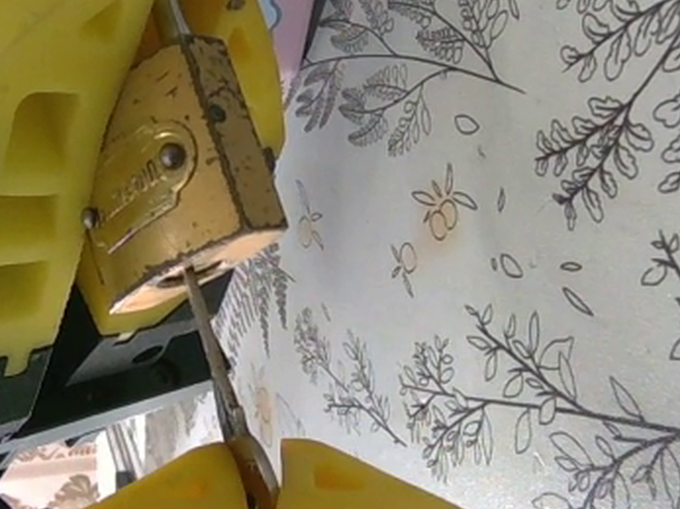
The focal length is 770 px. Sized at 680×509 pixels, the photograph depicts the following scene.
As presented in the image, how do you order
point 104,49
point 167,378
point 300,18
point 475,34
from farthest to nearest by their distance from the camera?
point 300,18 → point 167,378 → point 475,34 → point 104,49

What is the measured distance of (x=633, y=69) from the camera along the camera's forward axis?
3.56 inches

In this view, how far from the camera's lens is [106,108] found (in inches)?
3.63

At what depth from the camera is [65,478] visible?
2.522 ft

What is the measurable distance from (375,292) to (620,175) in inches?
2.77

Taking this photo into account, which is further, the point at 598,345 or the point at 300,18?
the point at 300,18

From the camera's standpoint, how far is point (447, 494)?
13.7 cm

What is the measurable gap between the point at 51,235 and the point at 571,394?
2.81 inches

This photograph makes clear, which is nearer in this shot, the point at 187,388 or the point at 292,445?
the point at 292,445

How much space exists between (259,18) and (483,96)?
37 mm

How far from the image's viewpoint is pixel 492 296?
0.120 meters

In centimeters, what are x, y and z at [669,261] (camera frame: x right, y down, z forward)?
(3.6, 0.1, 8.9)

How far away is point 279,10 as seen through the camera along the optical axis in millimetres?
166

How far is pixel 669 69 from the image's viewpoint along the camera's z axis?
0.282 feet

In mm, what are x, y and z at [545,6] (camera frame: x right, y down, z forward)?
(27, -33, 103)

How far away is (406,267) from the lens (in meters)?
0.145

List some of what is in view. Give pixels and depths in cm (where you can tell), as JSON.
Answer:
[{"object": "thin key", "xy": [212, 351]}, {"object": "leaf-patterned table", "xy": [631, 118], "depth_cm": 9.2}]

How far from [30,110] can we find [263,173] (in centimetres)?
2.9
